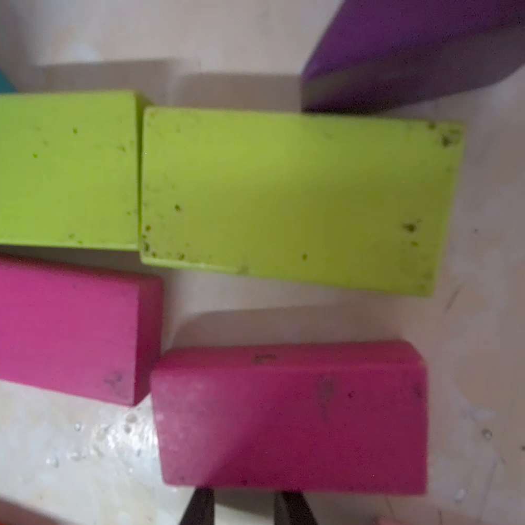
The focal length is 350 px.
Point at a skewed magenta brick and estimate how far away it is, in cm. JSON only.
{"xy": [312, 416], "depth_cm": 7.7}
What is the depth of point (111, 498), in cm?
10.8
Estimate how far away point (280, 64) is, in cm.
7.8
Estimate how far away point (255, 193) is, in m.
0.069
